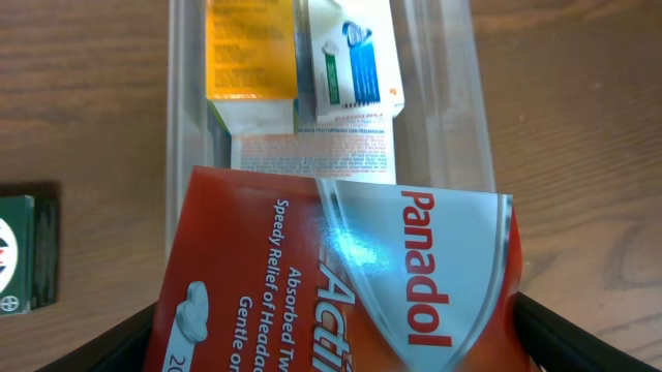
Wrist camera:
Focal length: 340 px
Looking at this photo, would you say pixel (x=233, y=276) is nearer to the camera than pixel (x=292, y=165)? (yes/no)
Yes.
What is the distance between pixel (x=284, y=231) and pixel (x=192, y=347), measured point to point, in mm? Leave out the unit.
30
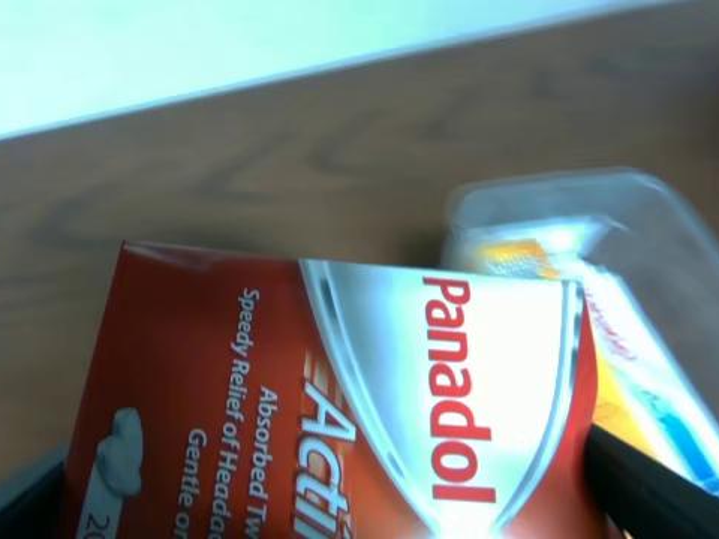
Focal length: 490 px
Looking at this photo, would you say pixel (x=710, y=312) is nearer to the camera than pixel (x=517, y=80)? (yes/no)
Yes.
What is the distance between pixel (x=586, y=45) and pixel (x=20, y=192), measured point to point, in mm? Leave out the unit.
563
